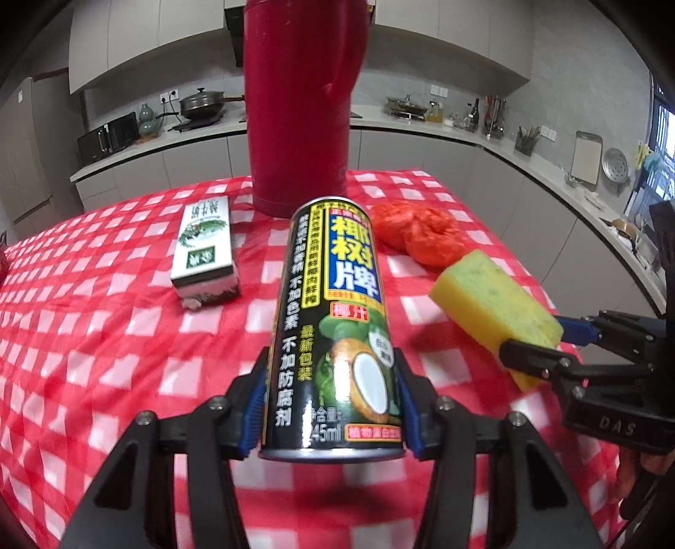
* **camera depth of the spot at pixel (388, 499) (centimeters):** 10.6
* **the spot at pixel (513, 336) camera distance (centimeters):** 12.5
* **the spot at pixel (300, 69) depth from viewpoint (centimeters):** 18.2
